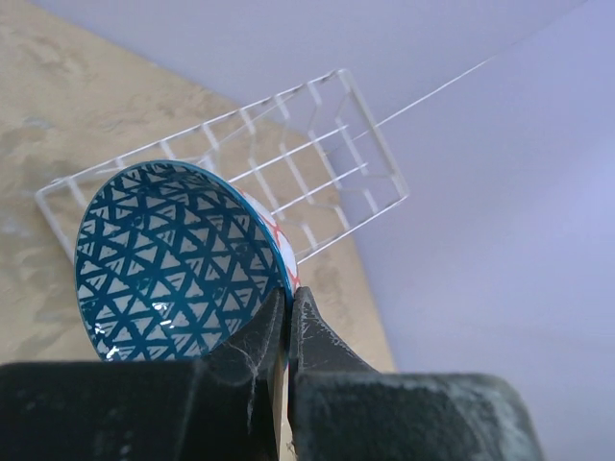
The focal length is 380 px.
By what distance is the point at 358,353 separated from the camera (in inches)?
23.81

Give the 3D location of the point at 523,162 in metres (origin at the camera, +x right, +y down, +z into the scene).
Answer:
(0.365, -0.123, 0.641)

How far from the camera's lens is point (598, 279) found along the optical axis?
0.573 meters

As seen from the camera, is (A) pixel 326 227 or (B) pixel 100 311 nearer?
(B) pixel 100 311

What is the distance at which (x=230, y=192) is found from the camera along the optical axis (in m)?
0.140

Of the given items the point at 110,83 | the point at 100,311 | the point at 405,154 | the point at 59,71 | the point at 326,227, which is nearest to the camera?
the point at 100,311

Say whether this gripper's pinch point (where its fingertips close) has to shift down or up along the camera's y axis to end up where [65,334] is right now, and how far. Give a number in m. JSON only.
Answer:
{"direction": "down", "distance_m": 0.050}

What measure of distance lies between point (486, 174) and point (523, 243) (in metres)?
0.138

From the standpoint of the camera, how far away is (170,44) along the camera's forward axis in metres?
0.463

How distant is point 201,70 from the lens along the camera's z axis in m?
0.516

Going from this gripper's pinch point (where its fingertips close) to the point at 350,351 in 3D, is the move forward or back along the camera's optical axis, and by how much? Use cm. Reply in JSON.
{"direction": "back", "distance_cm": 6.3}

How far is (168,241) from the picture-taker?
179 mm

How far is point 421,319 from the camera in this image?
715 mm

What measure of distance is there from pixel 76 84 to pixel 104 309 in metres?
0.299

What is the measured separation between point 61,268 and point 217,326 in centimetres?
18.9

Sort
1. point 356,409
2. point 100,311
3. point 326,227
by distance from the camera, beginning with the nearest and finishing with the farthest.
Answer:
point 356,409, point 100,311, point 326,227

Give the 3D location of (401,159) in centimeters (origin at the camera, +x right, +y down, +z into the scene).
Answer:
(18.2, -15.1, 76.4)

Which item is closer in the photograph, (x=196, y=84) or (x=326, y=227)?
(x=196, y=84)

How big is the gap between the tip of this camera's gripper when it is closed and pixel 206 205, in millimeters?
59

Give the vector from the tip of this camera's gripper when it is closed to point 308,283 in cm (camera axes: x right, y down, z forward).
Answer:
(0.3, 5.0, 41.5)

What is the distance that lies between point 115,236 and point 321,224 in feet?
1.676

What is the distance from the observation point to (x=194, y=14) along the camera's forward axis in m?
0.435

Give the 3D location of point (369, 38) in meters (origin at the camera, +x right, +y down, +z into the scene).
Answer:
(0.085, -0.291, 0.554)

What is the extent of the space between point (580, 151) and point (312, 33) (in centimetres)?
46.4

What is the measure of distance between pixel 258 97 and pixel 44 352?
0.472 metres

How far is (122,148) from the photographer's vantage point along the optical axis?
0.382 metres

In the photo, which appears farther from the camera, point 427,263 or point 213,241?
point 427,263
